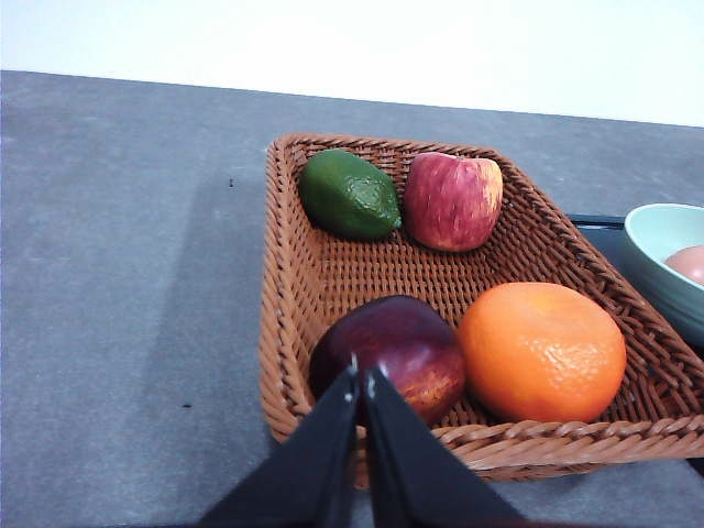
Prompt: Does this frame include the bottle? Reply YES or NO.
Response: NO

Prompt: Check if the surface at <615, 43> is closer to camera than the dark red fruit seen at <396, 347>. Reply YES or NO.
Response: NO

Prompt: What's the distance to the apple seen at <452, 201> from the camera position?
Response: about 33.5 centimeters

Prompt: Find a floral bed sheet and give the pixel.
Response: This image doesn't seem to have a floral bed sheet in it.

